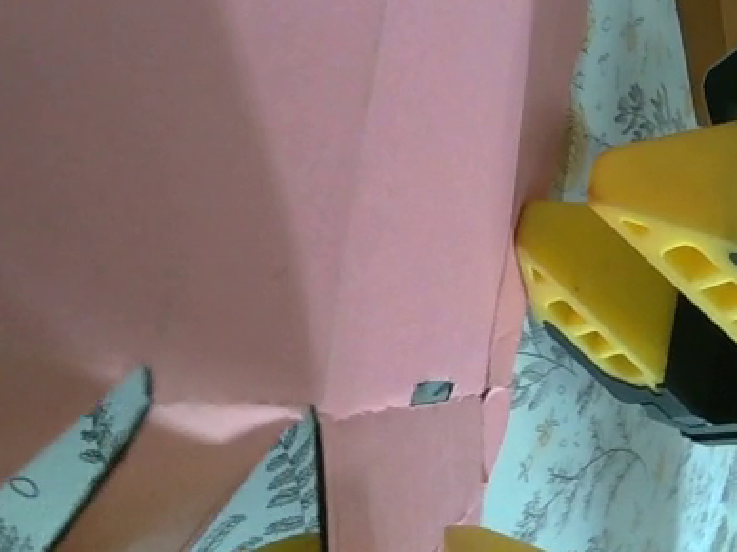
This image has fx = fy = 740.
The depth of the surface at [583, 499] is 30.2 centimetres.
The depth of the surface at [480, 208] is 19.3 centimetres.
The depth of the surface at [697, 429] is 22.5 centimetres.
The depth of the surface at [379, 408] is 17.1 centimetres.
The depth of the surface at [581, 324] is 22.2 centimetres.
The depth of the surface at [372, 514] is 16.7 centimetres.
